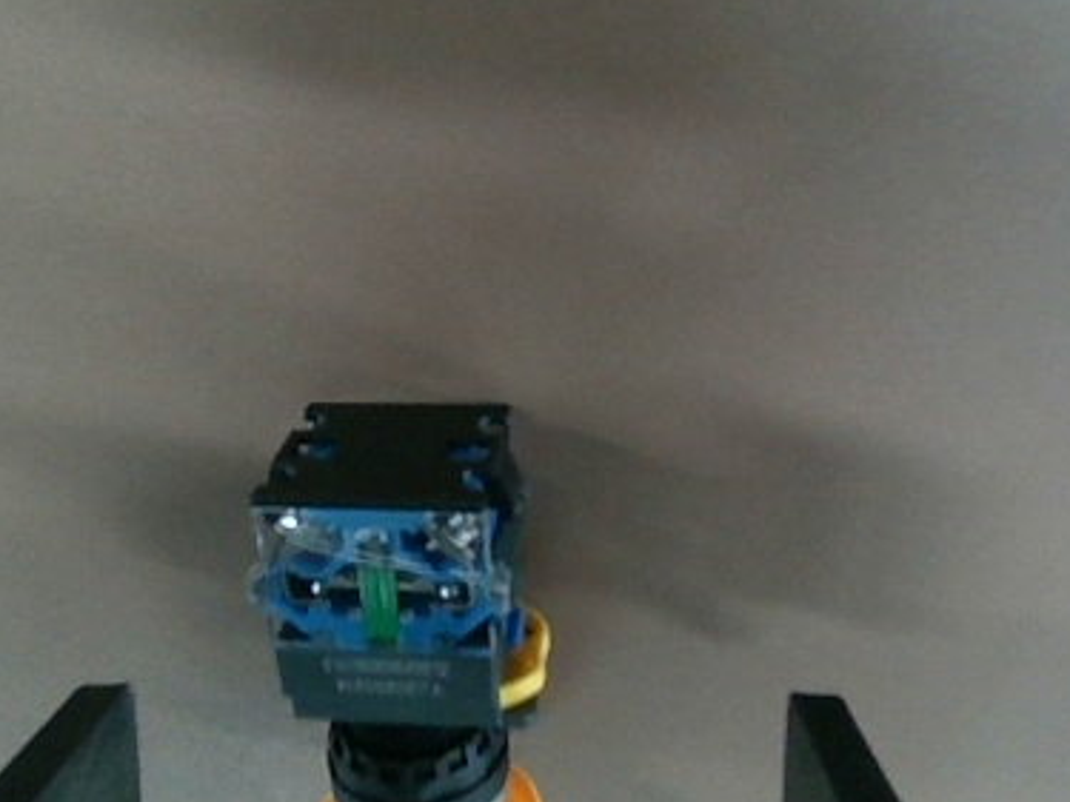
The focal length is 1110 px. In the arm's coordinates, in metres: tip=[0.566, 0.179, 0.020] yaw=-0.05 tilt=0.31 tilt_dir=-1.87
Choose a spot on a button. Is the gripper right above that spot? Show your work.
Button: at (400, 697)
Spot straight below the gripper: (471, 717)
Error right in the image ≈ -0.009 m
Error up in the image ≈ 0.005 m
Image right, in the arm's axes = (cos(yaw), sin(yaw)) = (cos(-0.05), sin(-0.05)) = (0.999, -0.050)
Image up, in the arm's axes = (-sin(yaw), cos(yaw)) = (0.050, 0.999)
Move = error right × image right + error up × image up = -0.009 × (0.999, -0.050) + 0.005 × (0.050, 0.999) = (-0.009, 0.005) m
Target = tip + move = (0.566, 0.179) + (-0.009, 0.005) = (0.557, 0.184) m
Distance to move = √((-0.009)² + 0.005²) = 0.010 m
Lined up (within 0.02 m)? 0.010 < 0.02, so yes
